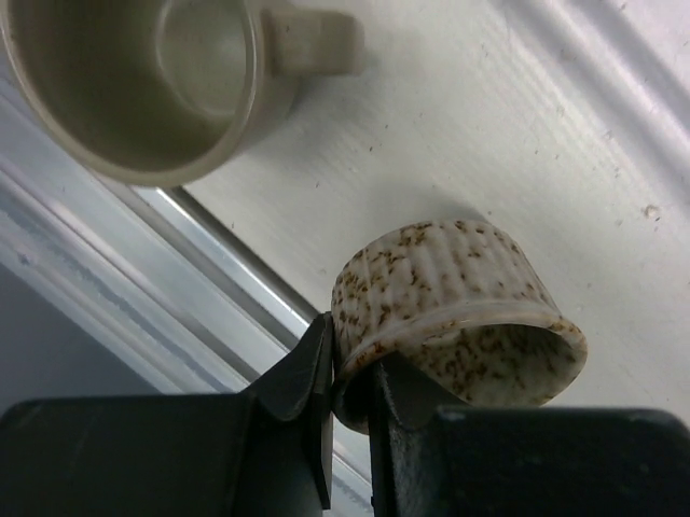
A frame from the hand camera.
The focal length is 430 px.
Out of the small olive cup seen at 151,81 and the tan speckled cup seen at 453,302, closest to the camera is the tan speckled cup.
The Euclidean distance from the small olive cup seen at 151,81 to the surface at 404,413 measures 130 mm.
Of the surface at 404,413 and the surface at 513,362, the camera is farther from the surface at 513,362.
Seen from the camera, the surface at 109,195 lies at a depth of 166 mm.
Seen from the camera, the surface at 557,162 lies at a depth of 134 mm.
In this image, the depth of the surface at 646,330 is roughly 151 mm.
The surface at 176,39 has a depth from the camera of 134 mm.
A string stretched from the tan speckled cup seen at 453,302 to the surface at 176,39 would measure 119 mm.
